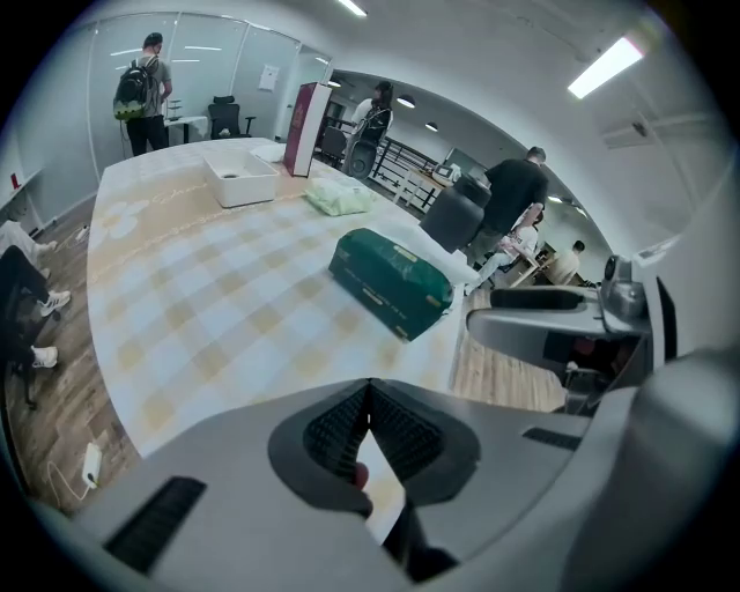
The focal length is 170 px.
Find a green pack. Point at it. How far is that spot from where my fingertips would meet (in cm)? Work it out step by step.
Where the fingertips would meet: at (381, 374), depth ≈ 11.0 cm
Green pack: at (407, 293), depth ≈ 20.2 cm
Forward = object depth − fingertip depth = 20.2 − 11.0 = 9.2 cm
Right of the fingertips ≈ 3.6 cm
Down from the fingertips ≈ -5.5 cm
Distance = √(forward² + right² + down²) = √(9.2² + 3.6² + (-5.5)²) = 11.3 cm
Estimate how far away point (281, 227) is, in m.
0.288
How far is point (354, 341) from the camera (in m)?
0.211
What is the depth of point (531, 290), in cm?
14.6
